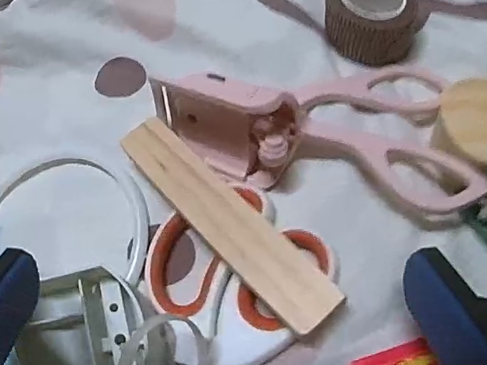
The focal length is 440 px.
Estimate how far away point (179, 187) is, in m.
0.144
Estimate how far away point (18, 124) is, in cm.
19.5
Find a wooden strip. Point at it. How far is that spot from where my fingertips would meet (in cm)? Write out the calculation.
Where the fingertips would meet: pixel (216, 243), depth ≈ 13.1 cm
Wooden strip: pixel (231, 227), depth ≈ 13.2 cm
Forward = object depth - fingertip depth = 13.2 - 13.1 = 0.1 cm
Right of the fingertips ≈ 0.4 cm
Down from the fingertips ≈ -0.5 cm
Total distance = √(forward² + right² + down²) = √(0.1² + 0.4² + (-0.5)²) = 0.6 cm
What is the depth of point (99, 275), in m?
0.127
